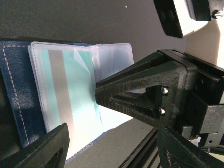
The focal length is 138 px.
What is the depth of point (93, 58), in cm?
14.3
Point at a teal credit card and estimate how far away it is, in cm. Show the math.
Pixel: (78, 87)
Opposite edges: (62, 50), (77, 151)
Size in the image = sqrt((77 - 62)^2 + (151 - 50)^2) = 102 px
Actual size: about 8.9 cm
Depth = focal length * actual size / size in the image = 138 * 8.9 / 102 = 12.0 cm
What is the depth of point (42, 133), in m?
0.107
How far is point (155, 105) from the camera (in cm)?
13.2
